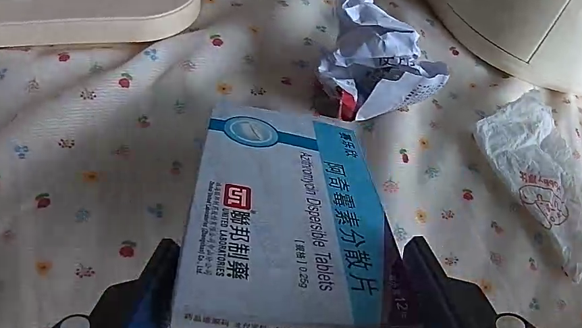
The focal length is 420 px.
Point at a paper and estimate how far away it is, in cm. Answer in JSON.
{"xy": [375, 64], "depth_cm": 19.3}
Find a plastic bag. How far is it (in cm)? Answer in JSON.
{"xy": [521, 143], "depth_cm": 23.1}
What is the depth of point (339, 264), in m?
0.106
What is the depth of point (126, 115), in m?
0.193
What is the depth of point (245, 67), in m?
0.226
